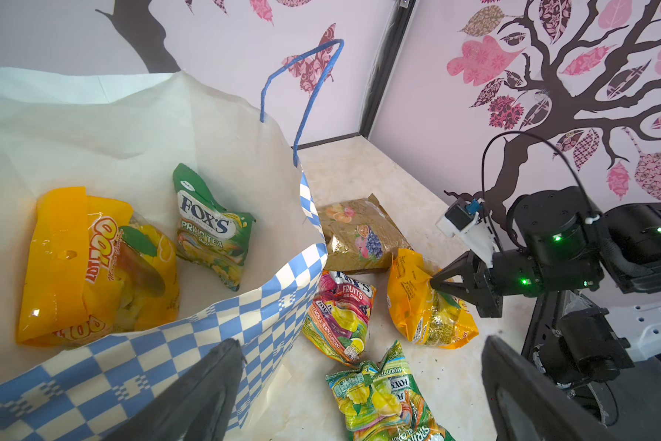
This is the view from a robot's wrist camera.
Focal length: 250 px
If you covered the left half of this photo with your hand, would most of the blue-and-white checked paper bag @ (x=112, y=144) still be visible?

no

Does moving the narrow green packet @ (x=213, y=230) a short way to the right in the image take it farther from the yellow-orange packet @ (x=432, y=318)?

no

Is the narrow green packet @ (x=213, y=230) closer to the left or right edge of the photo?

left

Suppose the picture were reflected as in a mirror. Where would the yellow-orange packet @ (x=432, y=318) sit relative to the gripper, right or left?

left

